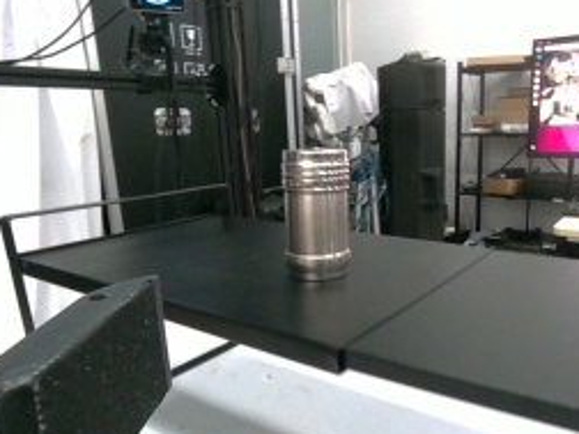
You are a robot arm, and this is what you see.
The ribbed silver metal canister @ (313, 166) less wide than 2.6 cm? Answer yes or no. No
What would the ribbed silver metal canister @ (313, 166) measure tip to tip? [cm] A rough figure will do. 8
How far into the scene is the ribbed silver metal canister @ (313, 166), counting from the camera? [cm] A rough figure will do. 29
